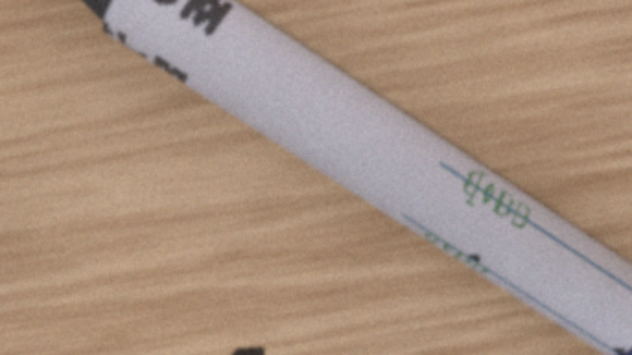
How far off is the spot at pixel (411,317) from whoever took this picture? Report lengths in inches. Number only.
5.1
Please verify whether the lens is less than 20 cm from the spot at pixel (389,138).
yep
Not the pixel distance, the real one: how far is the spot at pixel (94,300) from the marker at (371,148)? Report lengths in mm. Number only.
52
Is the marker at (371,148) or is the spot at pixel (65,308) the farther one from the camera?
spot at pixel (65,308)
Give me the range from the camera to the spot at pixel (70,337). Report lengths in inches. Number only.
5.3
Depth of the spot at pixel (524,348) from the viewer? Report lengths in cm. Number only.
13.1
